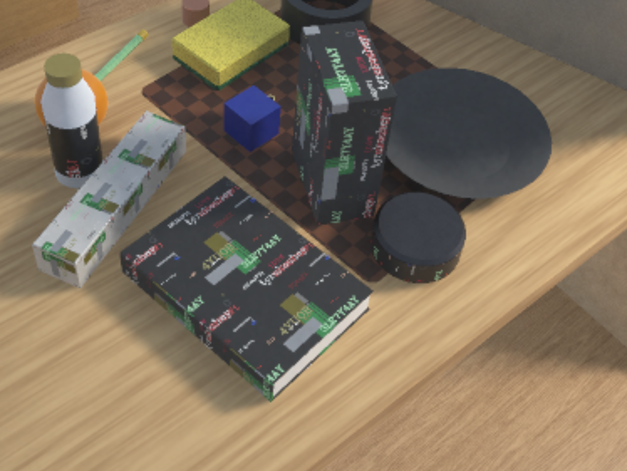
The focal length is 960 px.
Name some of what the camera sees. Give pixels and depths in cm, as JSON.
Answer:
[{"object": "box", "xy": [109, 200], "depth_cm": 86.2}, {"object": "plate", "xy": [466, 133], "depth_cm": 99.0}]

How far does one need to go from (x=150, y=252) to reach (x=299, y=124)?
0.187 metres

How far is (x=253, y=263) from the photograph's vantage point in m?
0.843

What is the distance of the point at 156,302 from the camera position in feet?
2.777

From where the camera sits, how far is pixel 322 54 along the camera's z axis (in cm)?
81.6

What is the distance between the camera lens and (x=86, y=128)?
2.824ft

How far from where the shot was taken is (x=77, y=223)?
2.769ft

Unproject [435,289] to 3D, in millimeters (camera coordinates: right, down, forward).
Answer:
(110, 48, 875)

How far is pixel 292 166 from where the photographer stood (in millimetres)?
951

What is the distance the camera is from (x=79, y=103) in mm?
839

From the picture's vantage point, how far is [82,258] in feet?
2.720

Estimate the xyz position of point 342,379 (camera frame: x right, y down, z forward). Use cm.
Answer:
(2.5, 11.9, 81.3)
